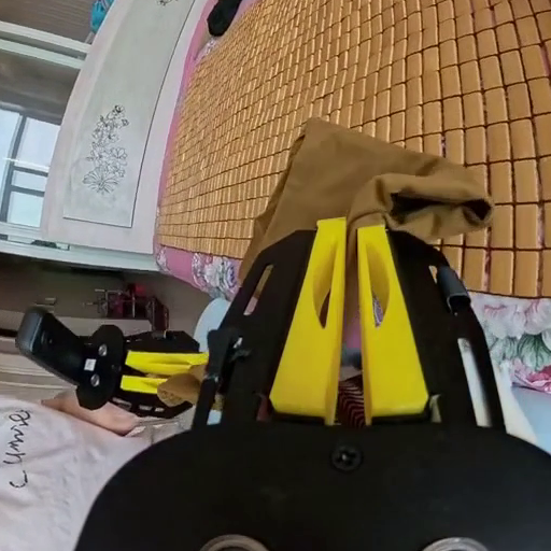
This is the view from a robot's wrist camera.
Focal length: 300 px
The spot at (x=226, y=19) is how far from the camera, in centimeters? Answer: Depth: 88.3 cm.
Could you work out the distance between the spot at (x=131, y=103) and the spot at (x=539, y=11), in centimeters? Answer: It's about 151.4 cm.
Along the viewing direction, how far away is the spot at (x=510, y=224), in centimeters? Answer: It's about 20.0 cm away.
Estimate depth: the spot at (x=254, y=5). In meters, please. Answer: 0.709 m, roughly.
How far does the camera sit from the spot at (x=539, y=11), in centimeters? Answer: About 13.6 cm from the camera.
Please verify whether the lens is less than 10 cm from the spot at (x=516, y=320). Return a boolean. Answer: false
